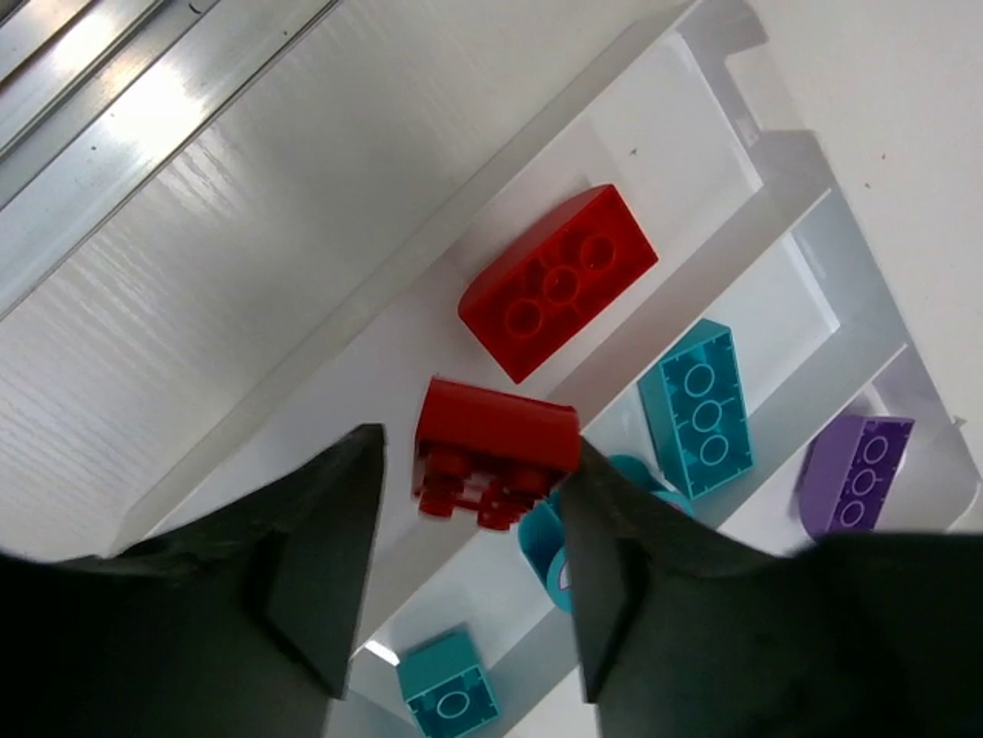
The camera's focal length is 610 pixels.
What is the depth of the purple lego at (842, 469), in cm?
27.0
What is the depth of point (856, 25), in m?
0.226
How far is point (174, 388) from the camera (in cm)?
18.9
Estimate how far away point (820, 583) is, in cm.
3.4
